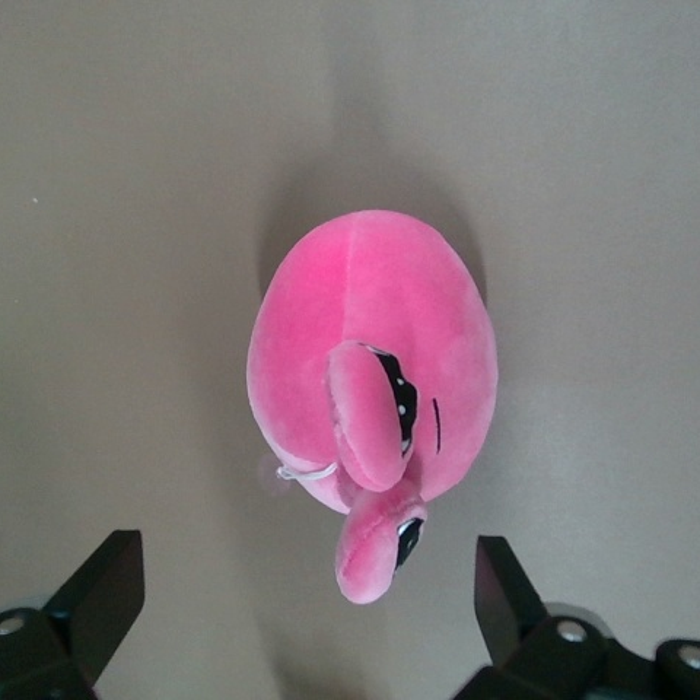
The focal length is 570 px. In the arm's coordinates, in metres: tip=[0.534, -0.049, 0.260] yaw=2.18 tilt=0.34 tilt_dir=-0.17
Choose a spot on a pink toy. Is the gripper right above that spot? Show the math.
Pink toy: at (372, 360)
Where the gripper would land: (358, 460)
Offset right in the image ≈ 0.000 m
Offset up in the image ≈ 0.032 m
Image right, in the arm's axes = (cos(yaw), sin(yaw)) = (cos(2.18), sin(2.18)) = (-0.572, 0.820)
Image up, in the arm's axes = (-sin(yaw), cos(yaw)) = (-0.820, -0.572)
Move = offset right × image right + offset up × image up = 0.000 × (-0.572, 0.820) + 0.032 × (-0.820, -0.572) = (-0.026, -0.018) m
New position = tip + move = (0.534, -0.049) + (-0.026, -0.018) = (0.508, -0.067) m
Distance to move = √((-0.026)² + (-0.018)²) = 0.032 m
Lined up (within 0.02 m)? 0.032 ≥ 0.02, so no
